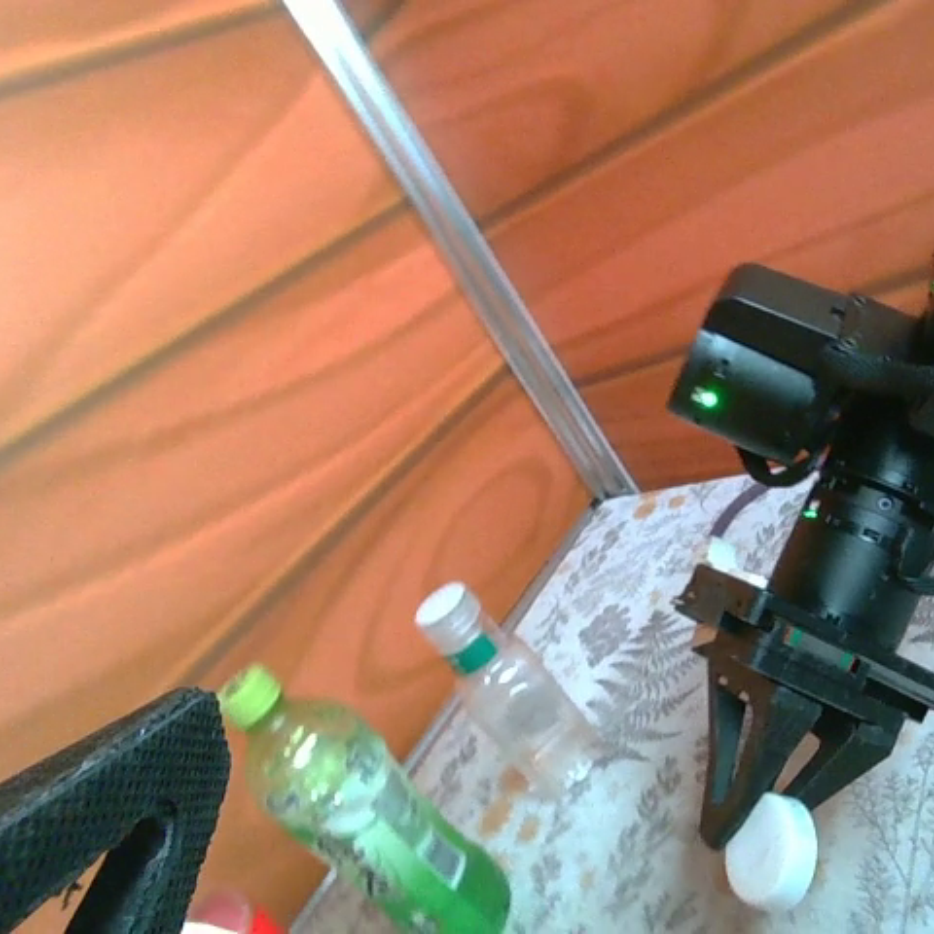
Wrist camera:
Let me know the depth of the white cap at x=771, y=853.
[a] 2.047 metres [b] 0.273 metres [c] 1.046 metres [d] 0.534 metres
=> b
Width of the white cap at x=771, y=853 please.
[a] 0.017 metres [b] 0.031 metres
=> b
